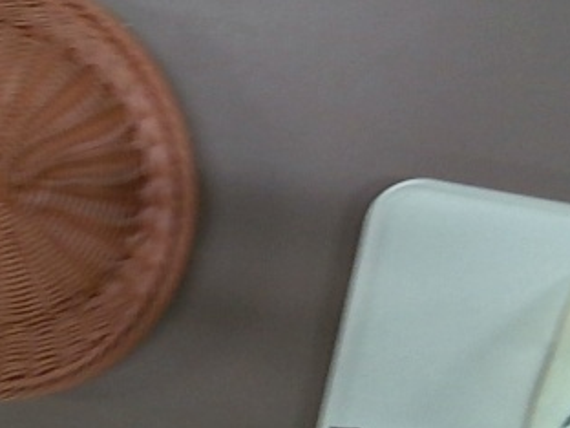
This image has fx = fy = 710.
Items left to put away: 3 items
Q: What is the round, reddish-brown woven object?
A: A wicker basket
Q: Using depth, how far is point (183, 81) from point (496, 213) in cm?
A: 23.1 cm
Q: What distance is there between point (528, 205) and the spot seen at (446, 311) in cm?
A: Looks like 9.1 cm.
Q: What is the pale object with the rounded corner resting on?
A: It is resting on a plain grey-brown surface.
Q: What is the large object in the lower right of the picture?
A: It is a pale, whitish tray.
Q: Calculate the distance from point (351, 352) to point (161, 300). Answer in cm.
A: ~15.1 cm
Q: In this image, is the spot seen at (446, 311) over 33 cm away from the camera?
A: yes
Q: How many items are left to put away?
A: 3 items
